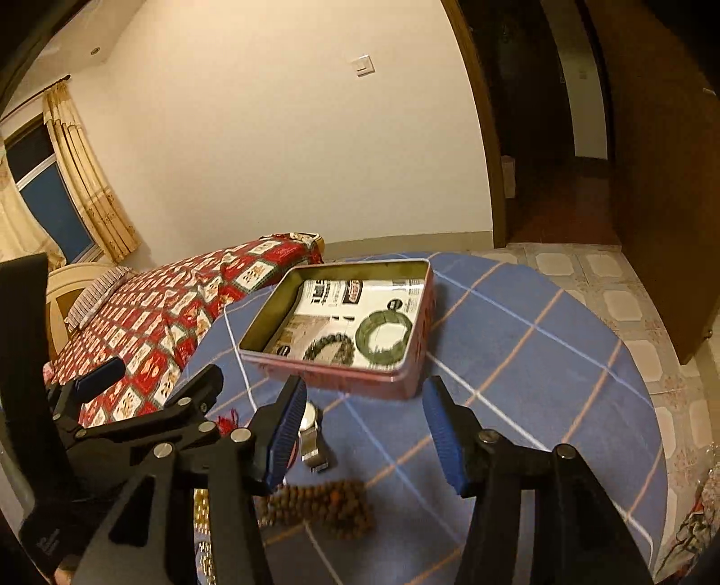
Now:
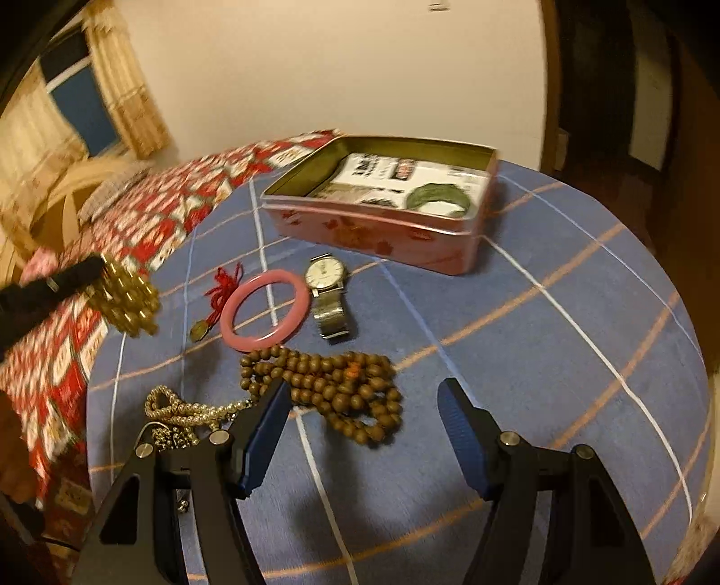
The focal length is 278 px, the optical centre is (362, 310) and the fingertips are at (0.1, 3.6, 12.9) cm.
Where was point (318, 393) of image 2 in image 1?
[315, 513]
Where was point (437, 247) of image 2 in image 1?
[384, 387]
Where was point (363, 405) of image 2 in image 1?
[347, 518]
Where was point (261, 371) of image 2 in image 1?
[272, 501]
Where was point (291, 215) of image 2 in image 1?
[266, 365]
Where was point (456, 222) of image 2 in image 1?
[391, 372]
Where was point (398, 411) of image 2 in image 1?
[372, 517]
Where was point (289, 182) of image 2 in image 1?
[257, 327]
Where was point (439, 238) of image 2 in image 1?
[384, 383]
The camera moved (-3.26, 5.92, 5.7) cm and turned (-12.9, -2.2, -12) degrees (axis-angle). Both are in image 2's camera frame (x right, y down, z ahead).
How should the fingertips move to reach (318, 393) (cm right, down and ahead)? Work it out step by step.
In image 1: (315, 513)
Lens distortion: too large to triangulate
Depth by eye: about 13.9 cm
Right of the camera: about -2.3 cm
Down from the camera: about 4.4 cm
Offset = (right, down, depth) - fingertips = (-2.3, 4.4, 13.9) - (0.1, 3.6, 12.9) = (-2.4, 0.8, 1.0) cm
Between the fingers? maybe
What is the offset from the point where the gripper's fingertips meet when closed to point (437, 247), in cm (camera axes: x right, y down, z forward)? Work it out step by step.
In image 1: (384, 387)
Lens distortion: too large to triangulate
Depth by eye: about 17.9 cm
Right of the camera: about 5.0 cm
Down from the camera: about -4.2 cm
Offset = (right, down, depth) - fingertips = (5.0, -4.2, 17.9) - (0.1, 3.6, 12.9) = (4.9, -7.8, 5.0) cm
Between the fingers? no
